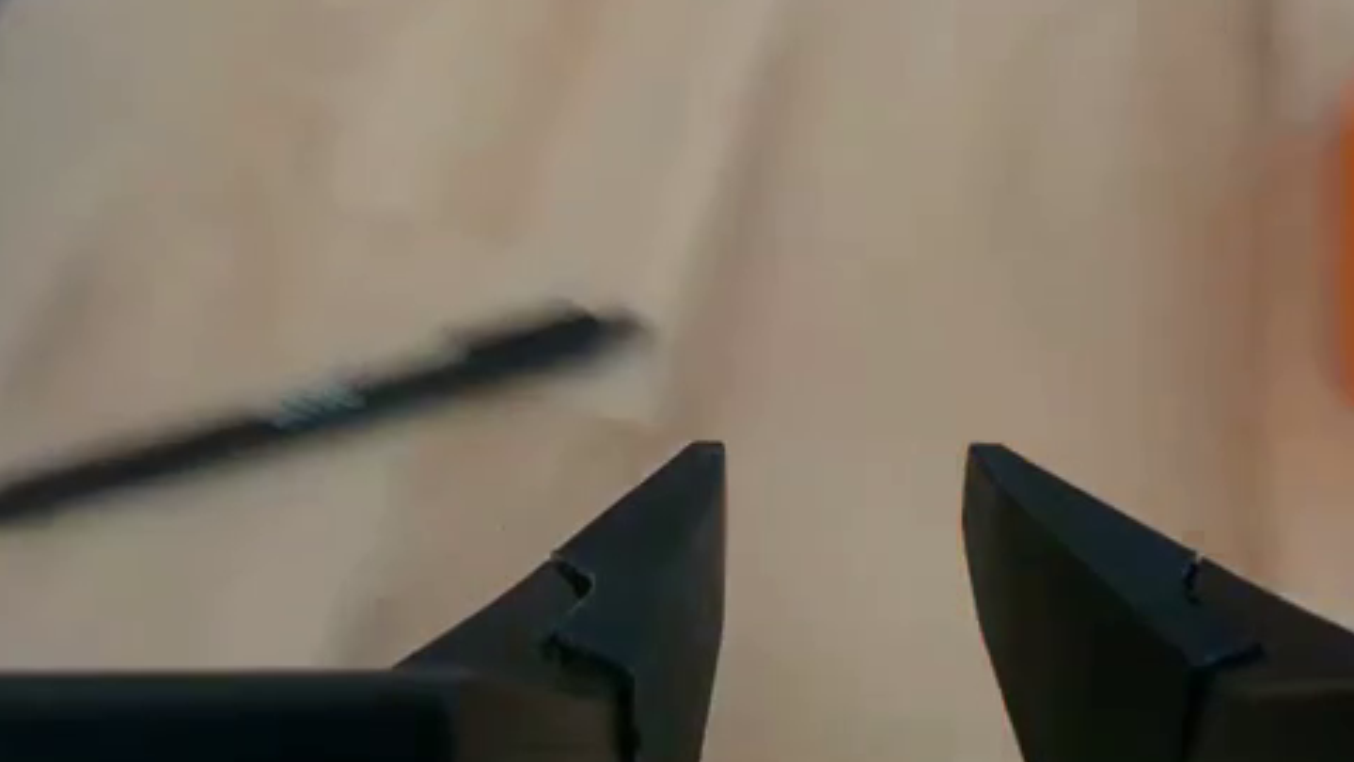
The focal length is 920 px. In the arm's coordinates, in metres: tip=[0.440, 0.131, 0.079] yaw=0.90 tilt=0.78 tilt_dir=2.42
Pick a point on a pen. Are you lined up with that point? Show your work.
Pen: pixel (300, 413)
Where the gripper would land if lowered vertically: (799, 590)
Gap right in the picture ~ -0.106 m
Gap up in the picture ~ 0.034 m
Picture right, in the arm's axes = (cos(yaw), sin(yaw)) = (cos(0.90), sin(0.90)) = (0.622, 0.783)
Picture up, in the arm's axes = (-sin(yaw), cos(yaw)) = (-0.783, 0.622)
Move = gap right * picture right + gap up * picture up = -0.106 * (0.622, 0.783) + 0.034 * (-0.783, 0.622) = (-0.093, -0.062) m
Goal = tip + move = (0.440, 0.131) + (-0.093, -0.062) = (0.347, 0.069) m
Distance to move = sqrt((-0.093)**2 + (-0.062)**2) = 0.112 m
Lined up (within 0.02 m)? 0.112 >= 0.02, so no
